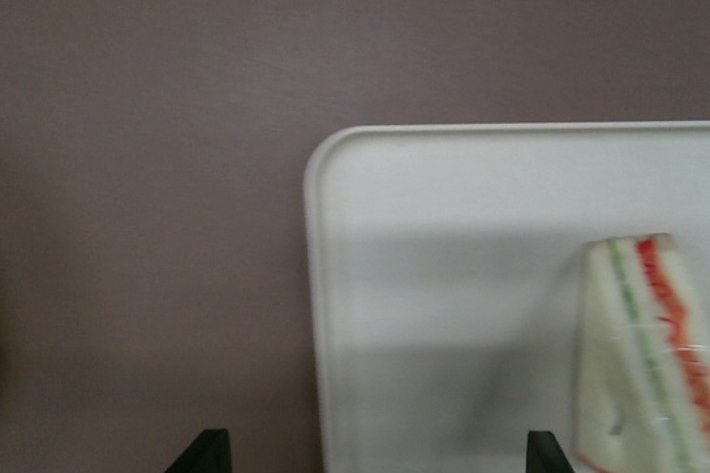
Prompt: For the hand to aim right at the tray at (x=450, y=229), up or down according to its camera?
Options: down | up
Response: up

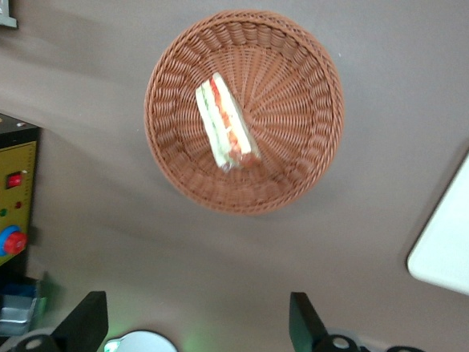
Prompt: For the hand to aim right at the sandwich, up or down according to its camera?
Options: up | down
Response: up

